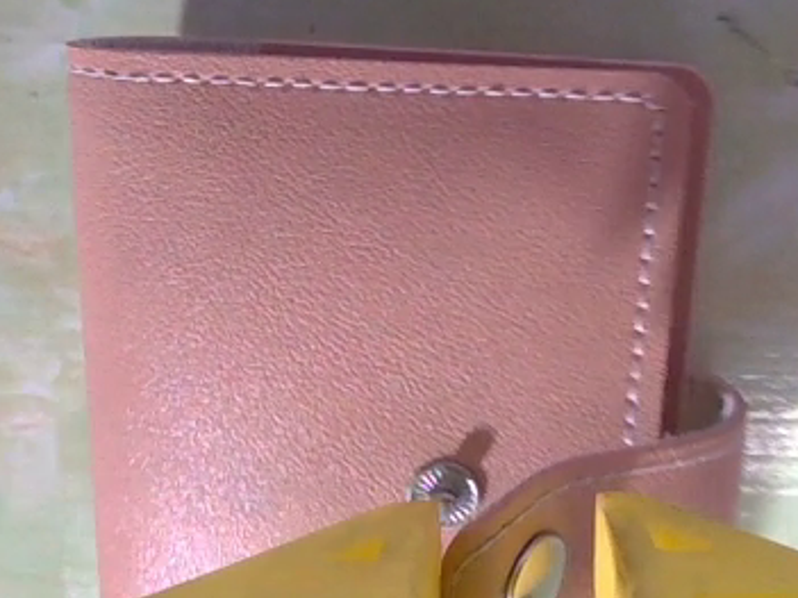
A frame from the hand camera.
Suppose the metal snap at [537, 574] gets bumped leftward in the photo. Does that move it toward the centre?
yes

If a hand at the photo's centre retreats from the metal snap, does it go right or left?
left

